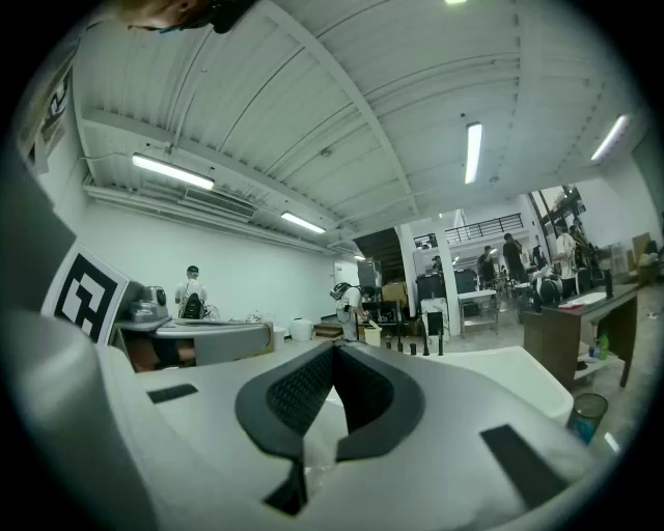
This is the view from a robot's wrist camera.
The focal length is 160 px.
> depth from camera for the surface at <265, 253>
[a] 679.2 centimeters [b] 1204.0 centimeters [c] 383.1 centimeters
c
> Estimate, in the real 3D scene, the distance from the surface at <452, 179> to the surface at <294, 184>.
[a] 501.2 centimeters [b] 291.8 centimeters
b
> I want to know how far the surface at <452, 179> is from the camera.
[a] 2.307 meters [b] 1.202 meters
a
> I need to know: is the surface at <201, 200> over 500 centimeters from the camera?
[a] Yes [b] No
b
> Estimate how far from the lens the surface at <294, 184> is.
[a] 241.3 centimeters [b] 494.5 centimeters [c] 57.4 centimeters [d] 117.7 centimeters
a
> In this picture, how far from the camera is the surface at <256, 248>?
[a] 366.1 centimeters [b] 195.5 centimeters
a
